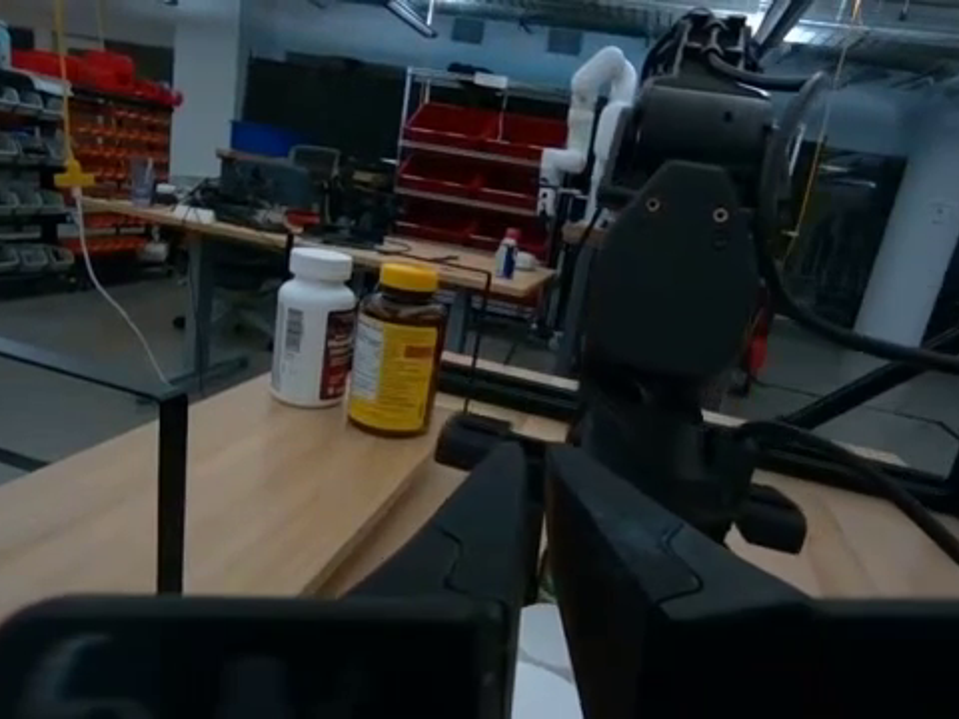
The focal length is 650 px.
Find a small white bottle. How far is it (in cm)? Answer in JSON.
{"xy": [316, 298], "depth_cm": 52.8}
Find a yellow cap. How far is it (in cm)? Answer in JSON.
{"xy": [410, 278], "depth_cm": 50.2}
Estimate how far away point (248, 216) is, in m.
2.72
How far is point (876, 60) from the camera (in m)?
4.19
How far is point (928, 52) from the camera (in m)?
4.03
